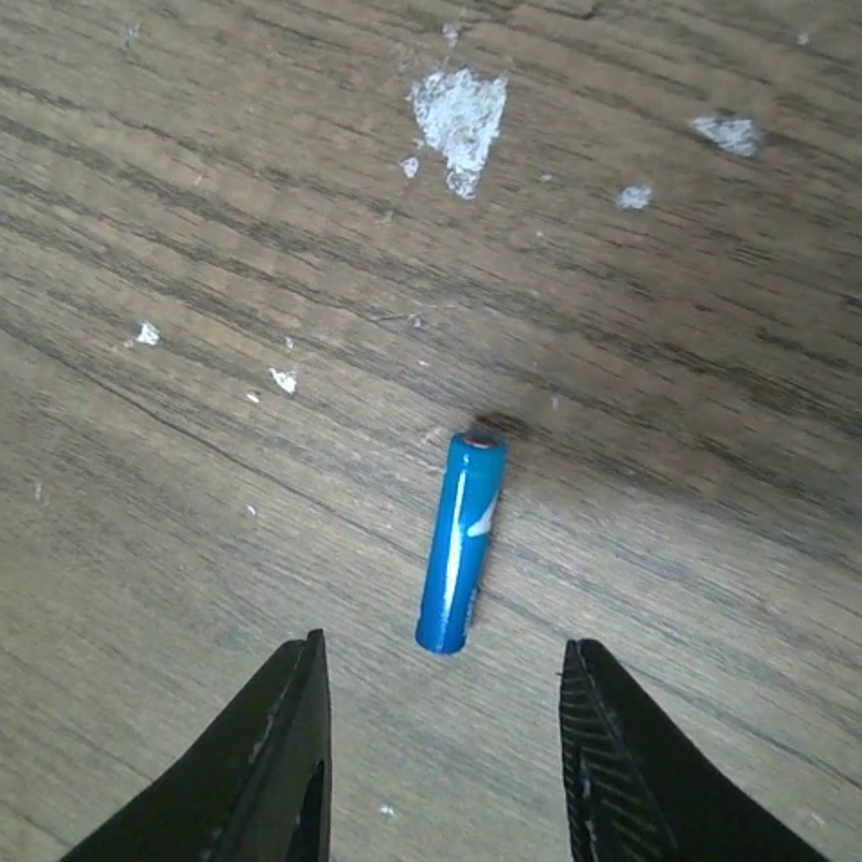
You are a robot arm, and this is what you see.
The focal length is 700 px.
**For the TCP to reach the blue battery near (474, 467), what translation is needed in the TCP frame? A rough figure will do.**
right by 0 millimetres, then up by 14 millimetres, then forward by 36 millimetres

